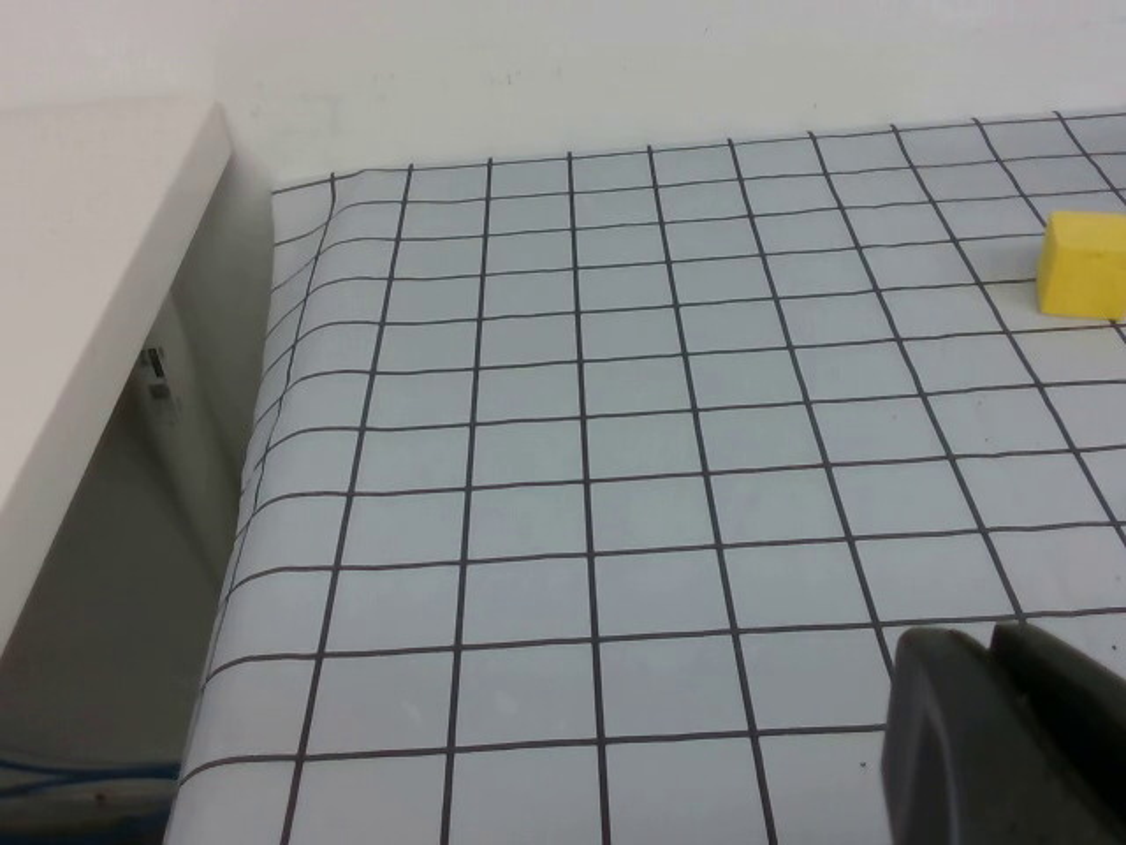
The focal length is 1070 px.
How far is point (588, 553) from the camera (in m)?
0.430
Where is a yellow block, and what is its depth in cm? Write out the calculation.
Location: (1079, 263)
Edges: (1081, 212), (1081, 317)
Size in the image = 317 - 212 = 105 px
Actual size ≈ 5.3 cm
Depth = focal length · actual size / size in the image = 1070 · 5.3 / 105 = 54.0 cm
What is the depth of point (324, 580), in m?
0.425
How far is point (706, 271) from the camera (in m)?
0.591
